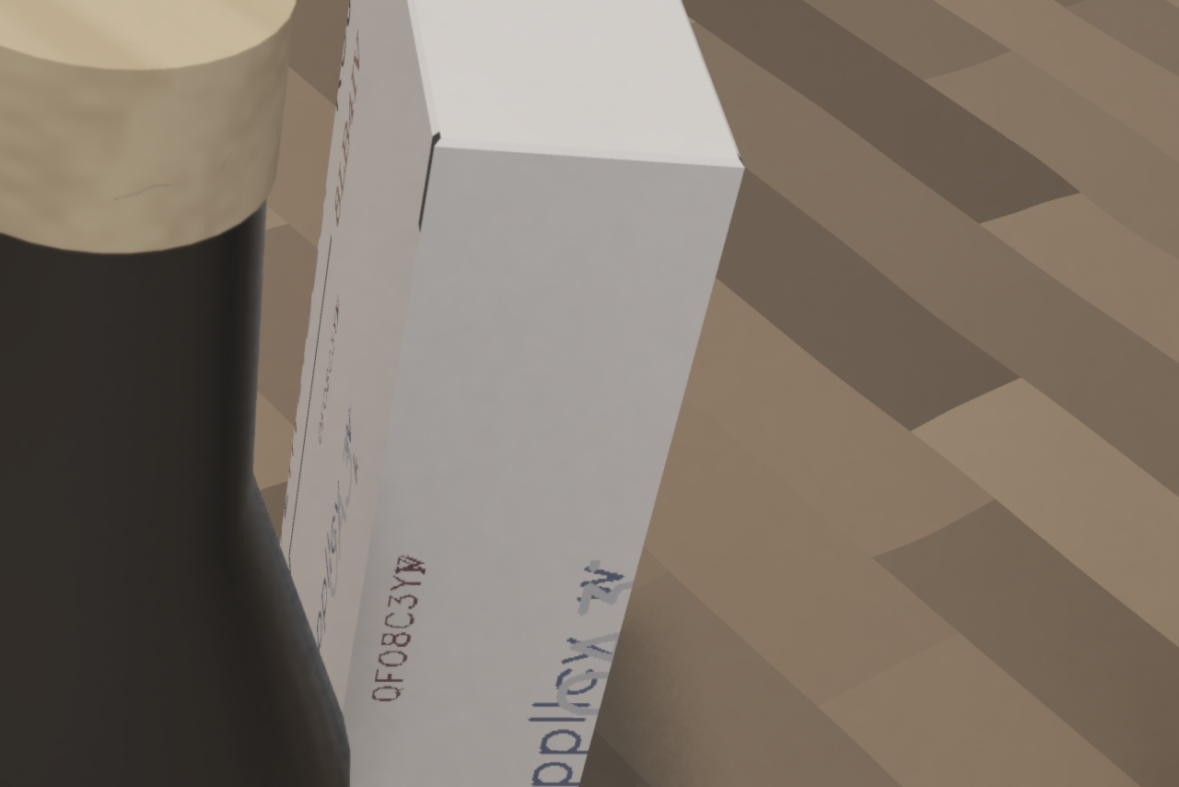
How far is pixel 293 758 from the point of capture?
21.8 centimetres

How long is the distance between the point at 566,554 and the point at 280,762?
0.351 ft

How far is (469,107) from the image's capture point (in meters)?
0.28

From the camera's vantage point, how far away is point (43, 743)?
0.654 feet

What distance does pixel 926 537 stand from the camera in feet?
1.65

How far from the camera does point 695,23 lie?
0.68 meters

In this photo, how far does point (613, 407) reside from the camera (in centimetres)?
30.2

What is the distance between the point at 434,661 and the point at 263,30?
0.564 feet

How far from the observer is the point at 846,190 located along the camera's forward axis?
24.25 inches

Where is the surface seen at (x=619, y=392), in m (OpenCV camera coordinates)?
(0.004, 0.000, 0.300)

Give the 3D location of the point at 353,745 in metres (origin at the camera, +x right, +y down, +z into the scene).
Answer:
(-0.037, 0.055, 0.338)

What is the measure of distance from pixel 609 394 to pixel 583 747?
73 mm

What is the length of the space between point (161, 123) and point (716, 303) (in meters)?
0.40

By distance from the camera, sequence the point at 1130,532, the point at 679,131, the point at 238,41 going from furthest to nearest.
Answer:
the point at 1130,532
the point at 679,131
the point at 238,41

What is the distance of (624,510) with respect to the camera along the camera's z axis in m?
0.32

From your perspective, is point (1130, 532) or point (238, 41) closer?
point (238, 41)

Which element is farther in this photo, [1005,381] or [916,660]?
[1005,381]

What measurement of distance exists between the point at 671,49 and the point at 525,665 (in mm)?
98

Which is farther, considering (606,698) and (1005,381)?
(1005,381)

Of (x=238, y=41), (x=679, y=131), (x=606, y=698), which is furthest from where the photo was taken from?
(x=606, y=698)

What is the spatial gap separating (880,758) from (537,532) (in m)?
0.16

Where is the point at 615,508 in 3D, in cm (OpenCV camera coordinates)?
(0.4, 1.7, 31.4)

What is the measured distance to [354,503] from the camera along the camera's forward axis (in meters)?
0.33
